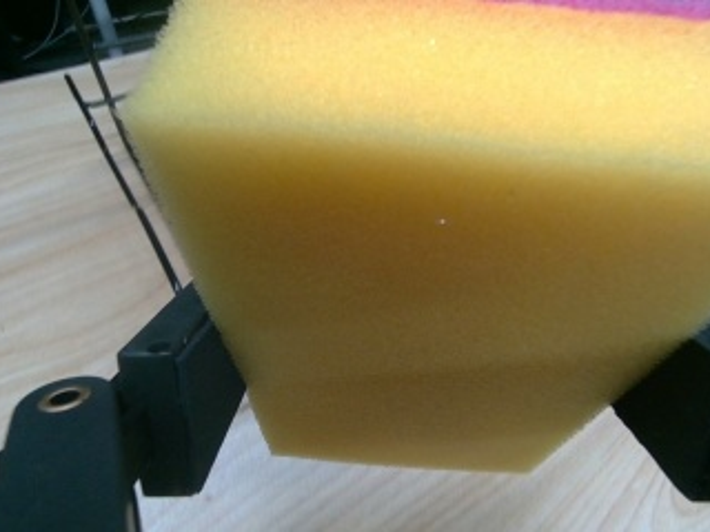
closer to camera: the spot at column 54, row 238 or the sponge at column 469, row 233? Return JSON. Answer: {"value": "sponge at column 469, row 233"}
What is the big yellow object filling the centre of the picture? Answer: A sponge (foam block)
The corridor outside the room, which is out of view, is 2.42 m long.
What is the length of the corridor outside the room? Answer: The corridor outside the room is 2.42 m long.
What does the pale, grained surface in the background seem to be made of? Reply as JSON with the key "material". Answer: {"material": "wood or wood-effect laminate"}
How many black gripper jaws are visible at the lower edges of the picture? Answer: Two
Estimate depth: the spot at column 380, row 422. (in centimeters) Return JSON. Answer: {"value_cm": 8.6}
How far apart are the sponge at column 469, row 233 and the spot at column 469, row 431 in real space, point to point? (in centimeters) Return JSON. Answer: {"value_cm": 5.5}
